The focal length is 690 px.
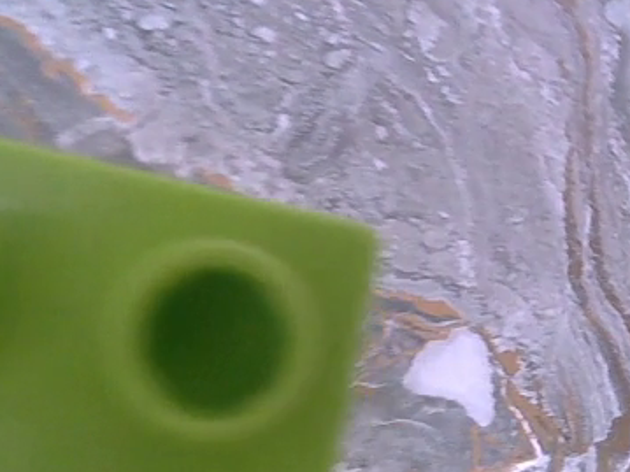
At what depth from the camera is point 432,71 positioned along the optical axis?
0.15 meters

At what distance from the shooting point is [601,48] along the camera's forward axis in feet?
0.52

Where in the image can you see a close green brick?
(30, 443)

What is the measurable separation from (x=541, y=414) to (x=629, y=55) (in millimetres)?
85

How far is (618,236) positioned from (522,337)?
3.3 cm

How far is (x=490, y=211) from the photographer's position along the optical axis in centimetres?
15.0

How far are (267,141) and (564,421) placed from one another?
0.291 feet

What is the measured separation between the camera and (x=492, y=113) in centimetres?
15.3

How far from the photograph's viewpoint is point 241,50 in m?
0.15

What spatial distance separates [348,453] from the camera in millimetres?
140

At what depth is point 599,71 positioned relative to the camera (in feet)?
0.52

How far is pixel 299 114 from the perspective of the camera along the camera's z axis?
14.7 cm

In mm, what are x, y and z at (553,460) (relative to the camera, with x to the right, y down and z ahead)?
(52, 49, 147)

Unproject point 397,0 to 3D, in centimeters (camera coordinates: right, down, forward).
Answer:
(1.8, -5.1, 15.3)

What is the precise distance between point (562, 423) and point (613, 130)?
0.07m
